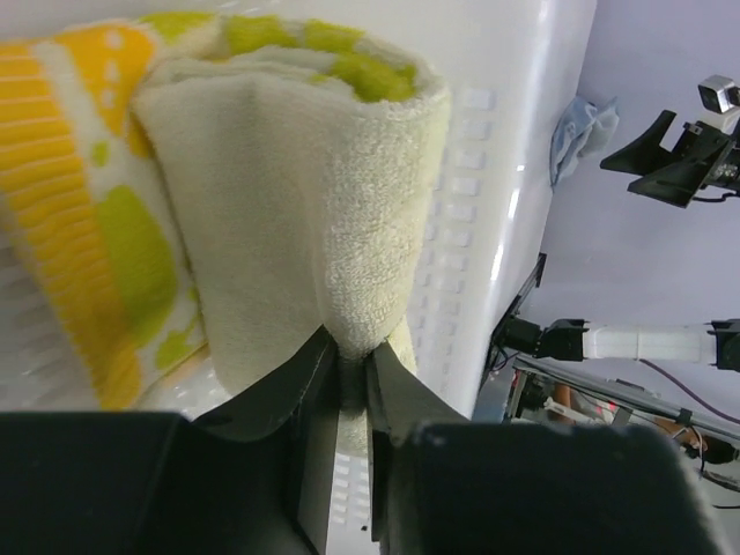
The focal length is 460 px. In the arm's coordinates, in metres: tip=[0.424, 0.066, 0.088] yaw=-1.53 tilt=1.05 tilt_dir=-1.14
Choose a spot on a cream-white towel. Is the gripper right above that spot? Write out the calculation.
Cream-white towel: at (289, 197)
Where the gripper would land: (224, 283)
Offset right in the picture ≈ -0.008 m (as if seen from straight overhead; perspective puts the point's pixel right of the landing spot)
Offset up in the picture ≈ 0.047 m
Picture right, in the arm's axes = (cos(yaw), sin(yaw)) = (cos(-1.53), sin(-1.53)) = (0.041, -0.999)
Picture up, in the arm's axes = (-sin(yaw), cos(yaw)) = (0.999, 0.041)
Move = offset right * picture right + offset up * picture up = -0.008 * (0.041, -0.999) + 0.047 * (0.999, 0.041) = (0.047, 0.010) m
Goal = tip + move = (0.424, 0.066) + (0.047, 0.010) = (0.471, 0.076) m
Distance to move = sqrt(0.047^2 + 0.010^2) = 0.048 m
Lined up (within 0.02 m)? 0.048 >= 0.02, so no
